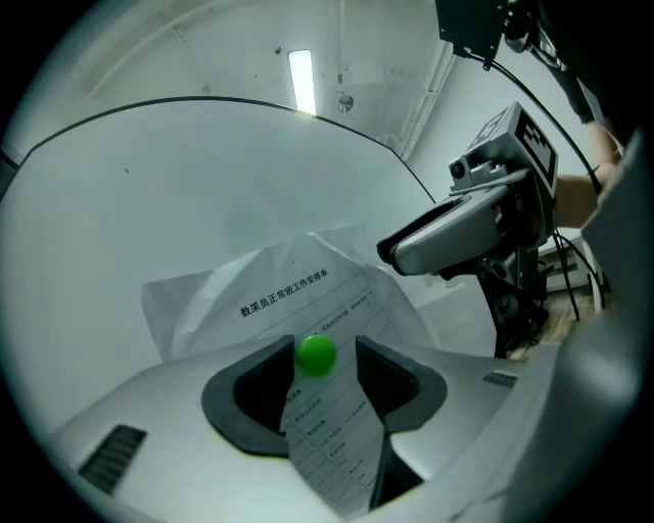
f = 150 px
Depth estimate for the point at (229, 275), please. 10.0 cm
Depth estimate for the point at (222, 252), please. 10.4 cm
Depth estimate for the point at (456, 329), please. 20.9 cm
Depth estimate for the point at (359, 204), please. 21.8 cm
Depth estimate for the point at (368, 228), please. 20.2 cm
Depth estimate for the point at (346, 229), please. 17.9 cm
